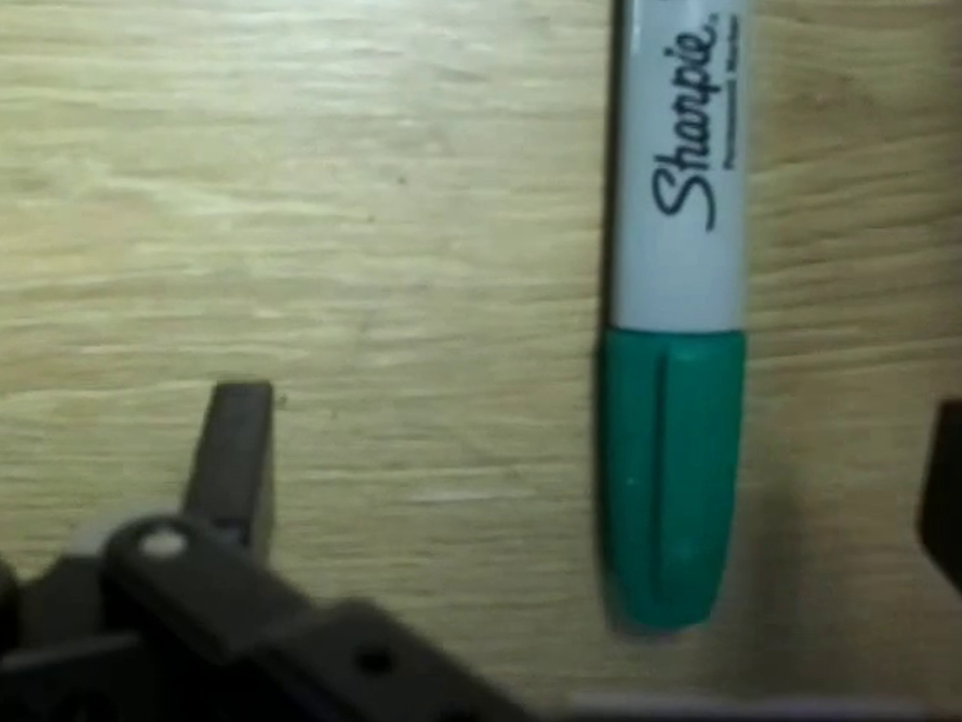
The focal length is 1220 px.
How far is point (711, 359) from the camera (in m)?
0.196
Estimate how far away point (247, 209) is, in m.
0.205
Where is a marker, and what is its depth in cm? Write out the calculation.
Position in the image: (674, 339)
Edge pixels: (614, 201), (744, 204)
Size in the image = √((744 - 614)² + (204 - 201)²) = 130 px
Actual size ≈ 2.0 cm
Distance from the camera = focal length · actual size / size in the image = 1220 · 2.0 / 130 = 18.8 cm
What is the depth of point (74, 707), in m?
0.114
